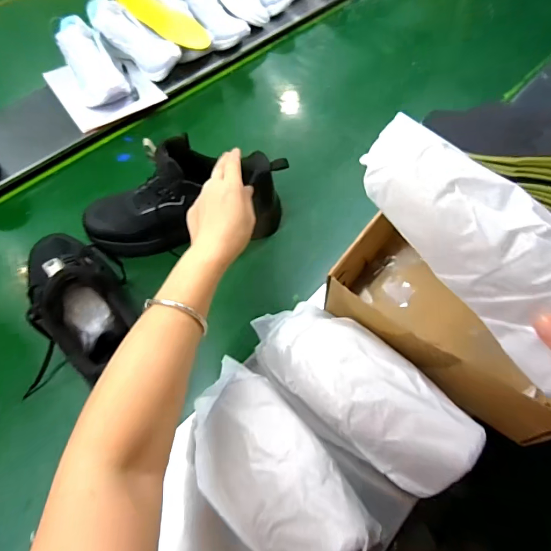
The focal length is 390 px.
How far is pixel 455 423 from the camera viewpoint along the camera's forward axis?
347 mm

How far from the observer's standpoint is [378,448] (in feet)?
1.26

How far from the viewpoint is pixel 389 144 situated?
0.946 ft

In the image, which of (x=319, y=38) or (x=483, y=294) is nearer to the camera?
(x=483, y=294)

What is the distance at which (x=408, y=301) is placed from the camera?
530 mm

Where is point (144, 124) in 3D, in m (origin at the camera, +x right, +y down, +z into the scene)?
(-0.291, -0.333, 0.830)

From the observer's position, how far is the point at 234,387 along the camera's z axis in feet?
1.37

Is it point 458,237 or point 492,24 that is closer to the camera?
point 458,237

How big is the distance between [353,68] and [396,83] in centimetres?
11.0

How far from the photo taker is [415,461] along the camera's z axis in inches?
14.18

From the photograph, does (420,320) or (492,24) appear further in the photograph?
(492,24)

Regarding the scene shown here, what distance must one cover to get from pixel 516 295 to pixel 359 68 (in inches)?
31.79

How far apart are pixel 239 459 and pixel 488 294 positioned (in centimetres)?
26.5

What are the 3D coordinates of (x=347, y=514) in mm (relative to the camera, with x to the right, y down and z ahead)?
(57, 192, 320)

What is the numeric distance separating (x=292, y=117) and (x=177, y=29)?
0.31m

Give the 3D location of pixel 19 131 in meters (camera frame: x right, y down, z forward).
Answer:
(-0.545, -0.304, 0.781)

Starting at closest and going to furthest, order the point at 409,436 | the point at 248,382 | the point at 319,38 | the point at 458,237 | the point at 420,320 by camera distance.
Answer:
the point at 458,237 < the point at 409,436 < the point at 248,382 < the point at 420,320 < the point at 319,38

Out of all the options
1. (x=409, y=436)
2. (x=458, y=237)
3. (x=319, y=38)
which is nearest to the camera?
(x=458, y=237)

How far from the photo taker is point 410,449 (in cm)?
35.8

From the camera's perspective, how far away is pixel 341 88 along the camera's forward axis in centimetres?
87.6

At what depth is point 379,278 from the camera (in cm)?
55.7

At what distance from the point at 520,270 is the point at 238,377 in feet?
0.94

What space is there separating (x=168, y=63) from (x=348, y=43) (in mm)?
483
